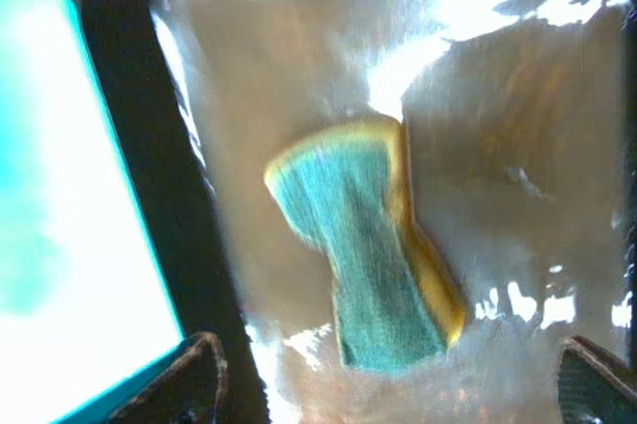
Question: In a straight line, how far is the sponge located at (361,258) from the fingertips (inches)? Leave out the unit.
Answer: 3.1

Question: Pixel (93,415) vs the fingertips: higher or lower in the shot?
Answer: lower

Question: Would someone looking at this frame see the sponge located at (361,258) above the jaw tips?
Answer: yes

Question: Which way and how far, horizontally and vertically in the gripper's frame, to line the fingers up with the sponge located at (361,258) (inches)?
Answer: 0.4 to the left; 0.9 down

